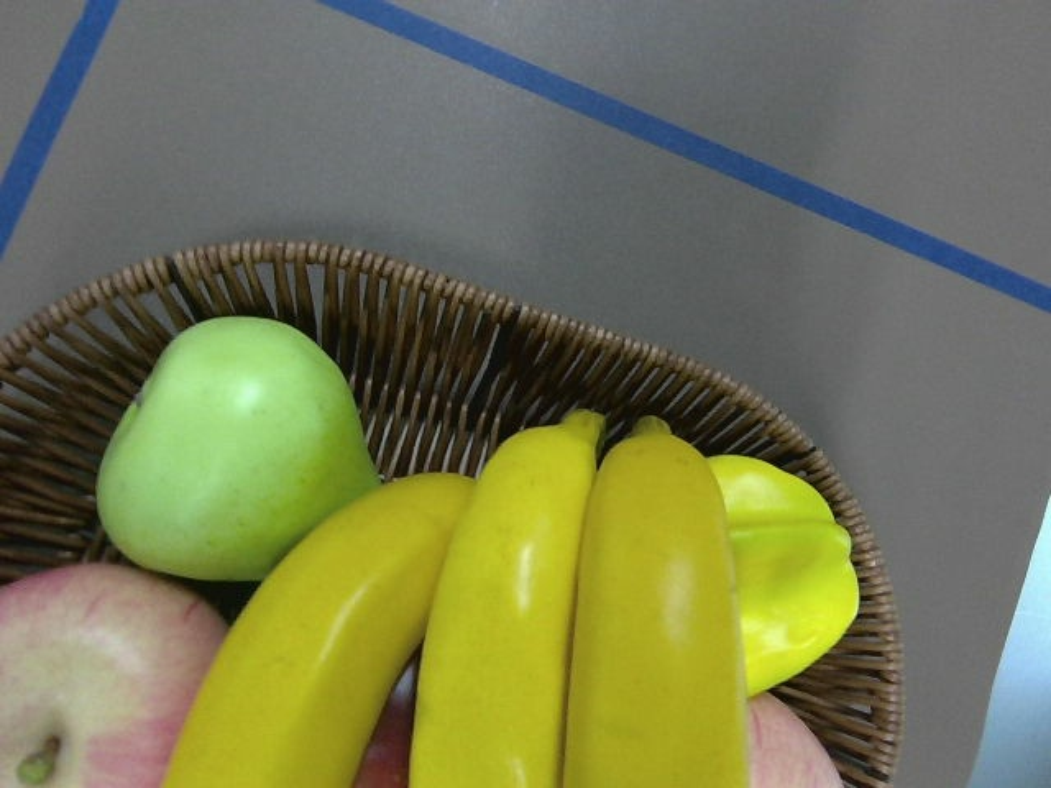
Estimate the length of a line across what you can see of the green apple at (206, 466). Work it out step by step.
Actual size ≈ 7.0 cm
Edges: (113, 541), (336, 363)
Apparent size = √((336 − 113)² + (541 − 363)²) = 285 px
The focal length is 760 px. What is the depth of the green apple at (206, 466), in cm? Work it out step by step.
Distance = focal length × actual size / apparent size = 760 × 7.0 / 285 = 18.7 cm
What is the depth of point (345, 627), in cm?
13.5
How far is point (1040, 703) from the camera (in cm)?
30.4
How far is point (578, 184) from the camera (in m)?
0.277
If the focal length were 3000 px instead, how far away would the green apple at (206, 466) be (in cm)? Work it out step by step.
Distance = focal length × actual size / apparent size = 3000 × 7.0 / 285 = 73.7 cm
